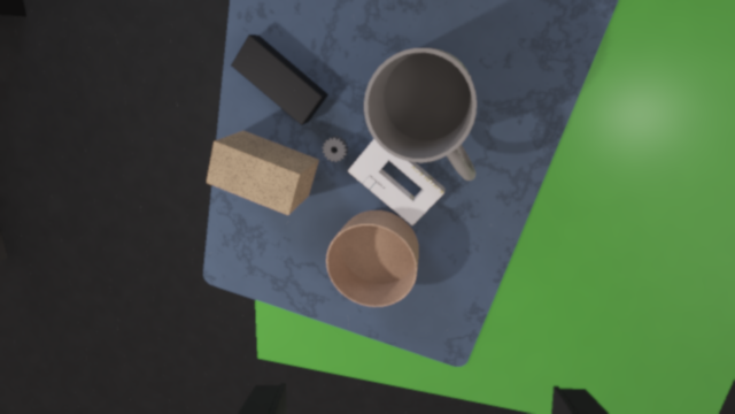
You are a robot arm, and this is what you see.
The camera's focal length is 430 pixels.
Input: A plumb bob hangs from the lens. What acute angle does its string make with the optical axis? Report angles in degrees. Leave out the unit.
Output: 23
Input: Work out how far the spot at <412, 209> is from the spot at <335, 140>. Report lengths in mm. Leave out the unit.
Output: 105
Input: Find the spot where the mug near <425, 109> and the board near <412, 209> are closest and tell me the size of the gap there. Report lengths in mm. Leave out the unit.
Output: 12
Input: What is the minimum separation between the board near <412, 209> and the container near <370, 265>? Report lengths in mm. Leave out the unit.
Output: 6
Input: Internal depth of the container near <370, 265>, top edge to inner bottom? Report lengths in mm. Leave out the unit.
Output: 42
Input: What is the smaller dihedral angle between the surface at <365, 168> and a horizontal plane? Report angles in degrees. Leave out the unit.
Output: 0
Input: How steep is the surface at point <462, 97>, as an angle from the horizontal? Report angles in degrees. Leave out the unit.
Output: 0
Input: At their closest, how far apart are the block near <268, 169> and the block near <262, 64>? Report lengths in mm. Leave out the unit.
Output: 35
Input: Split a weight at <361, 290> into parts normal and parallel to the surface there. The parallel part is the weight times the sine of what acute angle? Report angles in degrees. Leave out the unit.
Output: 87
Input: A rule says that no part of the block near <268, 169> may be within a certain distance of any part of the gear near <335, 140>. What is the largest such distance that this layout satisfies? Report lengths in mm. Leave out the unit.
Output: 12
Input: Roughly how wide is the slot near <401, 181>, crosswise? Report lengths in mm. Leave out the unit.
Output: 17
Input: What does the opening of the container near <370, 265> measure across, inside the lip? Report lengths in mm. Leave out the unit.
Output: 91
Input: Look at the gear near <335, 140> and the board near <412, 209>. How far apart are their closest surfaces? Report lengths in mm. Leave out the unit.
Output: 12
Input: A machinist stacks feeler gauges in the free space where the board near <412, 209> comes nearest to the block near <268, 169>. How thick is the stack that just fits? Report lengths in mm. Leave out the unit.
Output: 36
